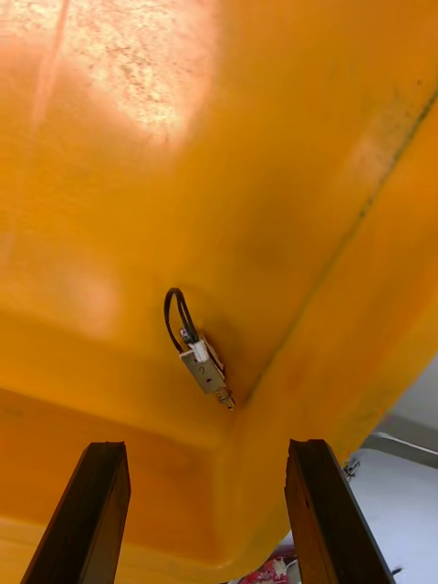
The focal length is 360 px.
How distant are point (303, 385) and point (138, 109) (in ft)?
0.479

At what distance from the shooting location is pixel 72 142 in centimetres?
15.6

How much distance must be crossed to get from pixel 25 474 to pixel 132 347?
0.264ft

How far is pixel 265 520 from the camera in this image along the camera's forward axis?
163 millimetres

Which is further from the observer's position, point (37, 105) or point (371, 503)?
point (371, 503)

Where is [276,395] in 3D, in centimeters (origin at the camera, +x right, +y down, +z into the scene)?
(3.5, 6.0, 19.1)

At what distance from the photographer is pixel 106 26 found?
0.140 m

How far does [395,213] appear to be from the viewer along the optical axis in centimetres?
15.5

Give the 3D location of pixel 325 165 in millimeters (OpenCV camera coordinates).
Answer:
(53, -54, 165)

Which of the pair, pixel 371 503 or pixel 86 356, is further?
pixel 371 503

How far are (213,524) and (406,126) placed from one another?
221mm

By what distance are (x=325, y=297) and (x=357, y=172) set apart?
0.061 meters

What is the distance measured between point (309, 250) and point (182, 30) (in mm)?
111

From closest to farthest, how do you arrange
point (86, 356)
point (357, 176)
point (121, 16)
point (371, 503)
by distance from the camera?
1. point (121, 16)
2. point (357, 176)
3. point (86, 356)
4. point (371, 503)

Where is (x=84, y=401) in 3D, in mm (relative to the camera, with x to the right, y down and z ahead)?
(-75, 71, 214)

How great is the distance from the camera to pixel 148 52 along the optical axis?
144 millimetres

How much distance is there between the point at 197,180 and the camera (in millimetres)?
165

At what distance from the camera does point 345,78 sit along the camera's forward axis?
15.1 centimetres

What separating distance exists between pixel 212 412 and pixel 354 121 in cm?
17.6

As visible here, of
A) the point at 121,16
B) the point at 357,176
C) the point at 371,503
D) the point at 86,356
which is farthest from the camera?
the point at 371,503

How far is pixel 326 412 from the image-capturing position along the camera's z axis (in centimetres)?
15.0

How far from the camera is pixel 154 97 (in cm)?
15.1
